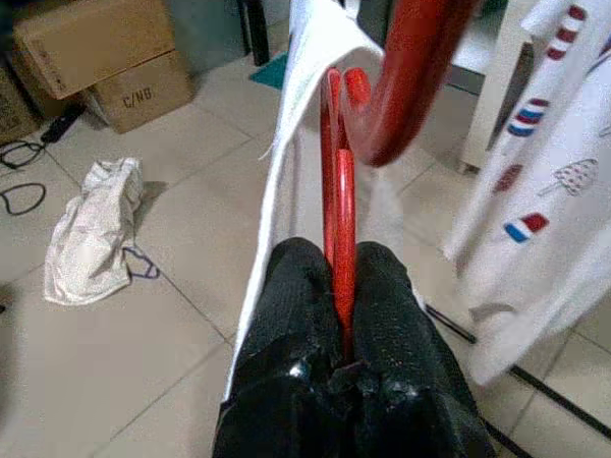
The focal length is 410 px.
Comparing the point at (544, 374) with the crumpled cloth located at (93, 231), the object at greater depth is the crumpled cloth located at (93, 231).
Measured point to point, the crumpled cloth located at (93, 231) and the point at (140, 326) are 29.3 centimeters apart.
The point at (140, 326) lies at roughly 93.7 centimeters from the camera.
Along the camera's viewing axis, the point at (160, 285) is 100.1 centimeters out.
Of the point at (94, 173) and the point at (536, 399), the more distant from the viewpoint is the point at (94, 173).
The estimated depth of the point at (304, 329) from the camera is 6.3 centimeters.
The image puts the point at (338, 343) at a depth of 6.6 centimeters.
